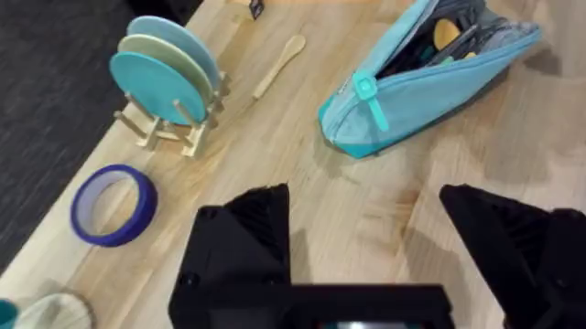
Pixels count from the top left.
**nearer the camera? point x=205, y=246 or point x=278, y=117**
Point x=205, y=246 sits closer.

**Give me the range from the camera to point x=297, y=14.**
Roughly 48.3 cm from the viewpoint.

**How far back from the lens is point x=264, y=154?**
Maybe 40.4 cm.

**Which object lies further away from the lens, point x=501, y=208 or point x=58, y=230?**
My answer is point x=58, y=230.

